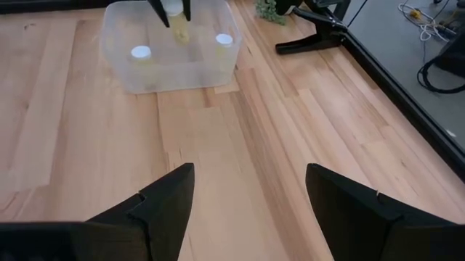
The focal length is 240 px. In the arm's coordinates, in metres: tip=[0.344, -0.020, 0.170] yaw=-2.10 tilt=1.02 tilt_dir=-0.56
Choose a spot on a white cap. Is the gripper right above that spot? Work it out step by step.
White cap: at (141, 53)
Where the gripper would land: (232, 252)
Offset right in the picture ≈ -0.134 m
Offset up in the picture ≈ 0.241 m
Picture right, in the arm's axes = (cos(yaw), sin(yaw)) = (cos(-2.10), sin(-2.10)) = (-0.505, -0.863)
Picture up, in the arm's axes = (-sin(yaw), cos(yaw)) = (0.863, -0.505)
Move = offset right × picture right + offset up × picture up = -0.134 × (-0.505, -0.863) + 0.241 × (0.863, -0.505) = (0.276, -0.006) m
Target = tip + move = (0.344, -0.020) + (0.276, -0.006) = (0.620, -0.026) m
Length of the move = √(0.276² + (-0.006)²) = 0.276 m
Lined up (within 0.02 m)? 0.276 ≥ 0.02, so no
